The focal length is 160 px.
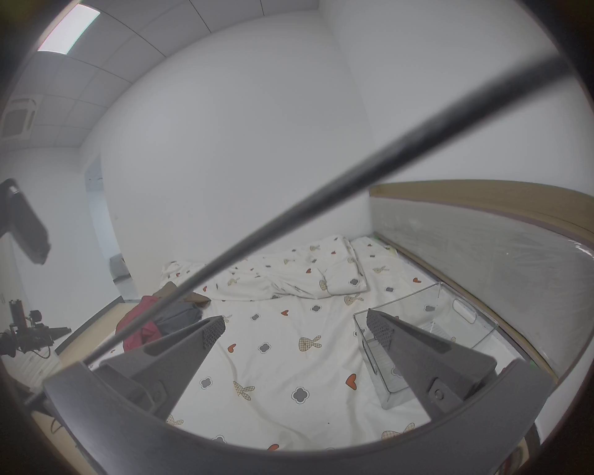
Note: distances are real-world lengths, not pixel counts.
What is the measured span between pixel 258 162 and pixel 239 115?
458 millimetres

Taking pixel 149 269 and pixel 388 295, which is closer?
pixel 388 295

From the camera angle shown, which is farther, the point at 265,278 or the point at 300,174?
the point at 300,174

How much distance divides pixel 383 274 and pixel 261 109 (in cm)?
146.8

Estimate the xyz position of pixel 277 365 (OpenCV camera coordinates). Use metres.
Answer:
(-0.059, 0.401, 0.423)

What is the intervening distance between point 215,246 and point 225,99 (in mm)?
1321

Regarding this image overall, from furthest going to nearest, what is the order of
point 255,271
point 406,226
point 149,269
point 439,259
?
point 149,269 → point 255,271 → point 406,226 → point 439,259

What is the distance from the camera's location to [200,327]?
6.8 centimetres

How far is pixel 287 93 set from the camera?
3.390 feet

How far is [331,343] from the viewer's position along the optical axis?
46.4 centimetres

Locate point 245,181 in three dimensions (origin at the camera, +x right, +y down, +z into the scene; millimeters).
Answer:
(-417, -459, 1235)

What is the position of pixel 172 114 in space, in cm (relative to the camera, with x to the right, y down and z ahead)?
(-119.0, -118.5, 104.8)

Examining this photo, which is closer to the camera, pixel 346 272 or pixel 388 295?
pixel 388 295

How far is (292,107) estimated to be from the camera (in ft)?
3.507

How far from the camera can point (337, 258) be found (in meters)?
0.924

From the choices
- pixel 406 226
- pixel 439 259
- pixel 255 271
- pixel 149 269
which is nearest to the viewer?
pixel 439 259

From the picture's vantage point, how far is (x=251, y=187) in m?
1.247

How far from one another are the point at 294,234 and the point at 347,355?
1008 millimetres

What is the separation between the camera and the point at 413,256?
2.501 feet

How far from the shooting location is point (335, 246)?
107.9 cm

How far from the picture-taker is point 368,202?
1.255 m

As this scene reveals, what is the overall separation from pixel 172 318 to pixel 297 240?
3.362ft

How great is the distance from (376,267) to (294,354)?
628 mm
